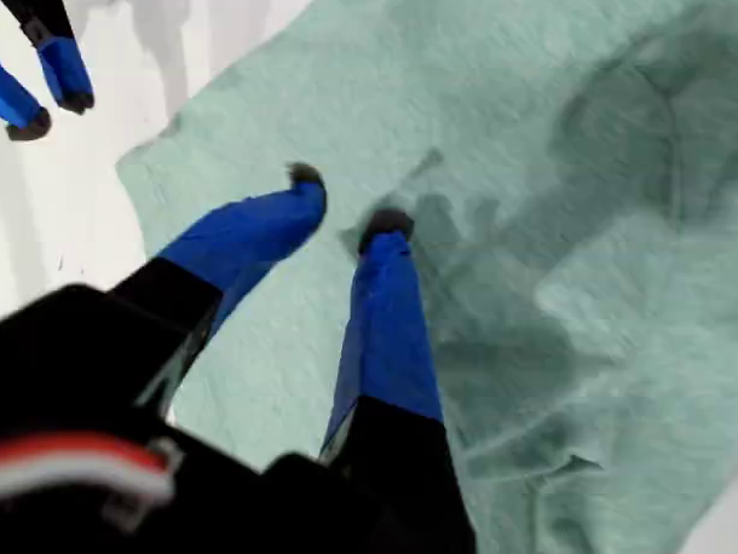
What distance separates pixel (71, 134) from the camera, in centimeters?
about 41.5 centimeters
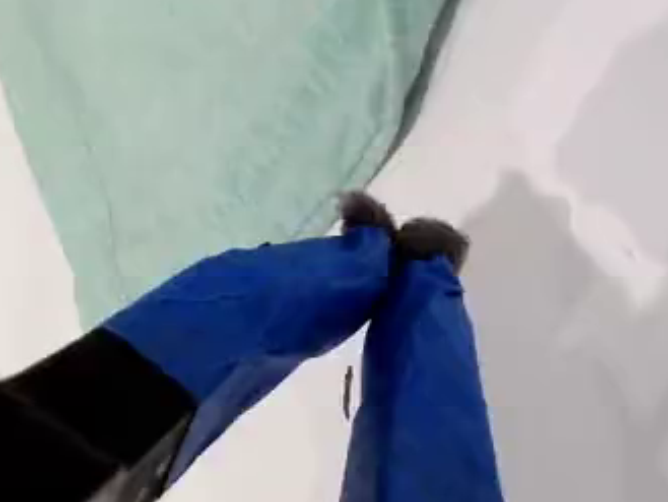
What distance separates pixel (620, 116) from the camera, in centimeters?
about 20.5 centimeters
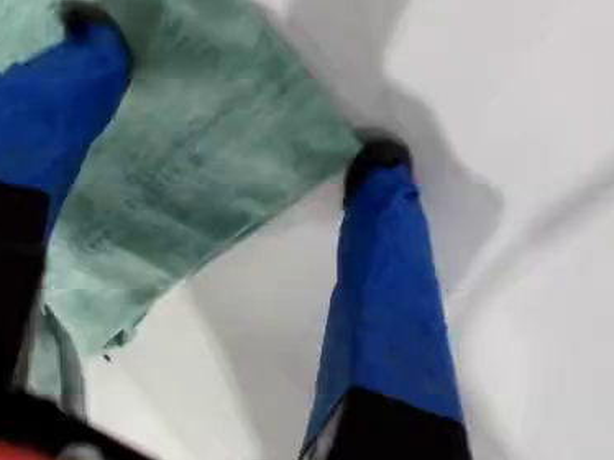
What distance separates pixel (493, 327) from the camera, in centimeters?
about 22.4 centimeters
